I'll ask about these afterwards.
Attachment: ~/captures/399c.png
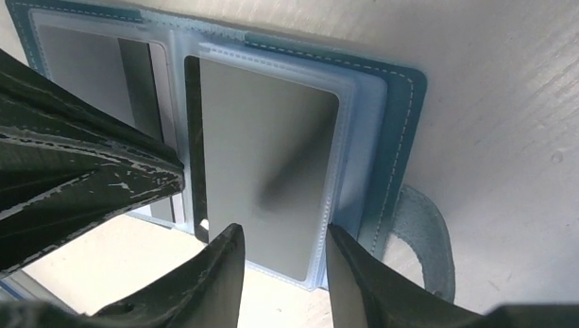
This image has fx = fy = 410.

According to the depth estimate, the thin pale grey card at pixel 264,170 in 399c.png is 15.0 cm from the camera.
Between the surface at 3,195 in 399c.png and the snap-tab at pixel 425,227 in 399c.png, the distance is 13.6 cm.
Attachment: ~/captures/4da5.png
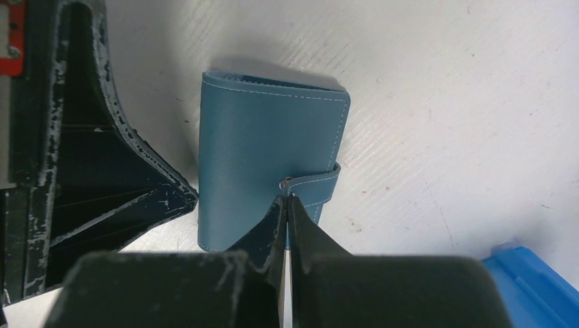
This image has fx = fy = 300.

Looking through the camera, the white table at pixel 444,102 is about 17.3 cm away.
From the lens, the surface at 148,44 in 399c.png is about 14.5 cm away.
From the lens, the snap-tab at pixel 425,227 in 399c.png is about 14.0 cm away.
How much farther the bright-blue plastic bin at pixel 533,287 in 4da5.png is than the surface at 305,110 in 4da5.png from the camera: 7.8 cm.
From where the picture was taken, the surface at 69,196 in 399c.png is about 14.0 cm away.
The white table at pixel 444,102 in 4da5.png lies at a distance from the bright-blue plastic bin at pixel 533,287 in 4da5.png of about 16.8 cm.
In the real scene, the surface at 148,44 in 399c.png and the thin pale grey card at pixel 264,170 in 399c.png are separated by 6.1 cm, point to point.
